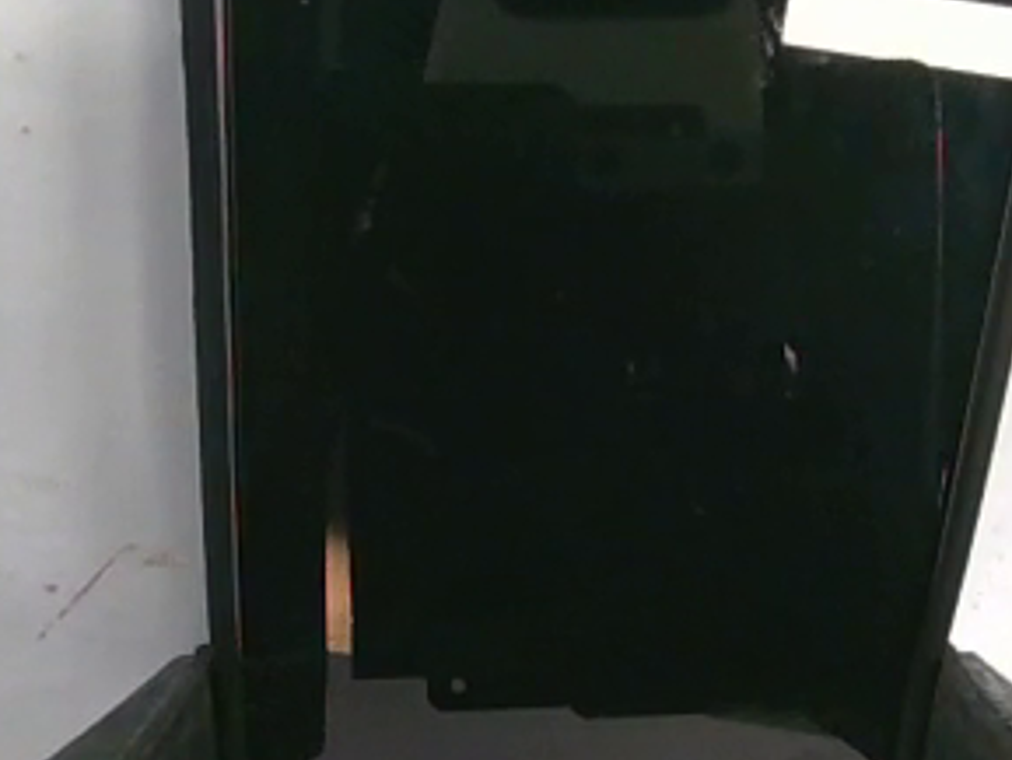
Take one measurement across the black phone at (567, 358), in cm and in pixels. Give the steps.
True span ≈ 7.8 cm
Endpoints: (201, 358), (1006, 358)
Apparent span = 1006 − 201 = 805 px
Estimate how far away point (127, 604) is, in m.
0.143
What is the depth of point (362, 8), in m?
0.117
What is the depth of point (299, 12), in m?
0.117
